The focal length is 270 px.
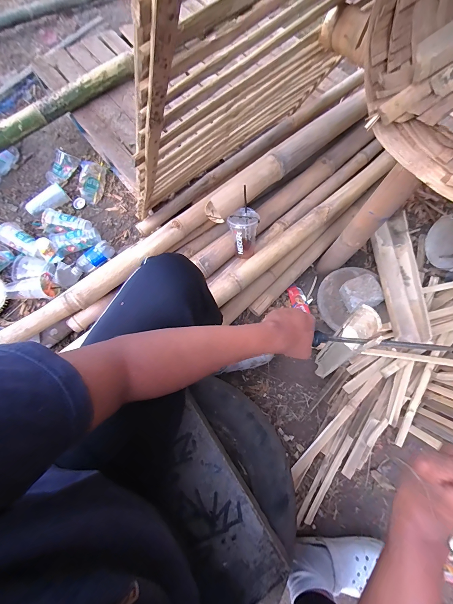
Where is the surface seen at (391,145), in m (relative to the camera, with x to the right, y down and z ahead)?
(0.221, -0.210, 0.358)

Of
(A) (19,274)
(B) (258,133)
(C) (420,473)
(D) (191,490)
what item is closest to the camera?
(C) (420,473)

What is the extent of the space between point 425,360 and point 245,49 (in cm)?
90.7

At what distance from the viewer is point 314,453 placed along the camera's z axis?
795mm

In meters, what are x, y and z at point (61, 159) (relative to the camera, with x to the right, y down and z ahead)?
(-0.674, -0.582, 1.093)

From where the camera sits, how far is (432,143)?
13.81 inches

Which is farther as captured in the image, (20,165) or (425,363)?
(20,165)

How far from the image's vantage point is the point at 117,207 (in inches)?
42.53

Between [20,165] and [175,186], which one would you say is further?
[20,165]

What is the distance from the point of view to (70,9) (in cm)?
155.1

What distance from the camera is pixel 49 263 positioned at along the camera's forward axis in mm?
946

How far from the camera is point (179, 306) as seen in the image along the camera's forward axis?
417 millimetres

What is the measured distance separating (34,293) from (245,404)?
77.4cm

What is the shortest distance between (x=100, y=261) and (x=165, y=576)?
890 millimetres

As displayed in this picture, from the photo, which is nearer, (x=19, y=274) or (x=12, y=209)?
(x=19, y=274)

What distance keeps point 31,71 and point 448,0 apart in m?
1.686

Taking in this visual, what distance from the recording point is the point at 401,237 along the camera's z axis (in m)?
0.970

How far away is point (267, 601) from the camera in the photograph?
0.531 metres

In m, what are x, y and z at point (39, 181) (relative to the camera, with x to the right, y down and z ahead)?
(-0.757, -0.489, 1.084)

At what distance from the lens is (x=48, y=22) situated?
4.868ft

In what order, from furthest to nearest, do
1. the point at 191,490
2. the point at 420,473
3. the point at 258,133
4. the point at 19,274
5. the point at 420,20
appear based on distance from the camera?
1. the point at 258,133
2. the point at 19,274
3. the point at 191,490
4. the point at 420,20
5. the point at 420,473

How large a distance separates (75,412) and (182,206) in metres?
0.845

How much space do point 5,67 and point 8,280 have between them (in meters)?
1.412
